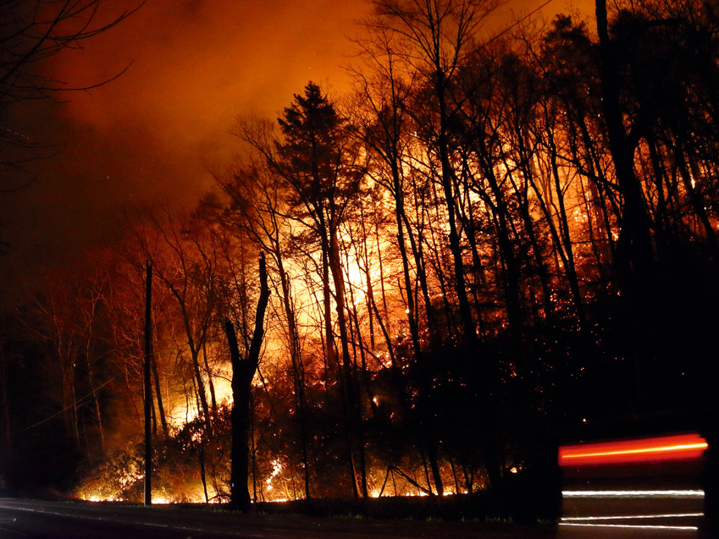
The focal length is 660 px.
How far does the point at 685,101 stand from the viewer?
17525 millimetres

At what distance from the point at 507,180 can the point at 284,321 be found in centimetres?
1137

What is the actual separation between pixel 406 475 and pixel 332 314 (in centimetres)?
1041

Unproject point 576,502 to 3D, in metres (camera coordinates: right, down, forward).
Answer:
(2.19, 2.37, 7.00)

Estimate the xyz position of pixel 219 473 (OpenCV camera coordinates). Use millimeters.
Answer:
(-6550, 9557, 30552)

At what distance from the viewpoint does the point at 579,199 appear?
97.7 ft

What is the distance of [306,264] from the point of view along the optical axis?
26.7 metres

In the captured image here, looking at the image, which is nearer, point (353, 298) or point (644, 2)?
point (644, 2)

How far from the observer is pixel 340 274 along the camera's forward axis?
86.3 feet

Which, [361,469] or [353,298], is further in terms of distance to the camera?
[353,298]

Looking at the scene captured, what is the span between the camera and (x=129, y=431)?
4722 cm

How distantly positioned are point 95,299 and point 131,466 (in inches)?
457

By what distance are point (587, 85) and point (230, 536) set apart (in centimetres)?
1621

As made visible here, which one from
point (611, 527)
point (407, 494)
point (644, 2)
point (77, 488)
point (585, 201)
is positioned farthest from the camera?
point (77, 488)

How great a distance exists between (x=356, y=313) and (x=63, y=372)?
29176 mm

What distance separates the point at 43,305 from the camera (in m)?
45.1

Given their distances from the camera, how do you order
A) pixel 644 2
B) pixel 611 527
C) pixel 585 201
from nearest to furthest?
pixel 611 527 → pixel 644 2 → pixel 585 201

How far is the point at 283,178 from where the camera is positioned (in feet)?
84.0

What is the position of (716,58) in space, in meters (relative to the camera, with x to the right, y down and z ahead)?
(8.60, -5.11, 16.96)

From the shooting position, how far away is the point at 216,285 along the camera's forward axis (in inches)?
1213

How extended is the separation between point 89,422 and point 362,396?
39.3 m

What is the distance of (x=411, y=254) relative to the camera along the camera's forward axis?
78.4 ft

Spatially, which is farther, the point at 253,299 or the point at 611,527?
the point at 253,299
